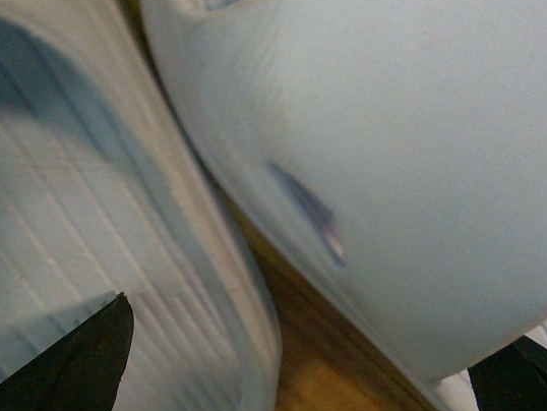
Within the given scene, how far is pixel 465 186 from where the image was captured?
6.5cm

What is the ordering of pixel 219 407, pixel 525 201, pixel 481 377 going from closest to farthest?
pixel 525 201 → pixel 481 377 → pixel 219 407

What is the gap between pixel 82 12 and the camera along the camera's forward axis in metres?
0.077

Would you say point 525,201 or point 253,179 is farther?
point 253,179

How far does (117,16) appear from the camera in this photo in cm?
8.7

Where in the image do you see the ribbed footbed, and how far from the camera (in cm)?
[55,250], 9.7 cm

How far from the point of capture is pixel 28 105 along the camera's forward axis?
0.291 feet

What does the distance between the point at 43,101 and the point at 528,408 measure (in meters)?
0.117

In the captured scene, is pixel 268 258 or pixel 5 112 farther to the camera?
pixel 268 258

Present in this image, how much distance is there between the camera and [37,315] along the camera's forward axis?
0.099 m

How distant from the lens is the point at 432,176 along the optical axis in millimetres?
66

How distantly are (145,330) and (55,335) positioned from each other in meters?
0.023

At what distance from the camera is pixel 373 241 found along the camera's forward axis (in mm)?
73

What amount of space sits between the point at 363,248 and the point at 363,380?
0.268 ft

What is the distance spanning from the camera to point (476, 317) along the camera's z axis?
7.0 cm

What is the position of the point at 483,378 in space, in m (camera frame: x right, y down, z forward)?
(0.045, 0.037, 0.087)

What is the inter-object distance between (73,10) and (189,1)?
2.2 cm

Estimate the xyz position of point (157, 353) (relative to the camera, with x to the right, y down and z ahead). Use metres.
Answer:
(-0.032, 0.041, 0.108)
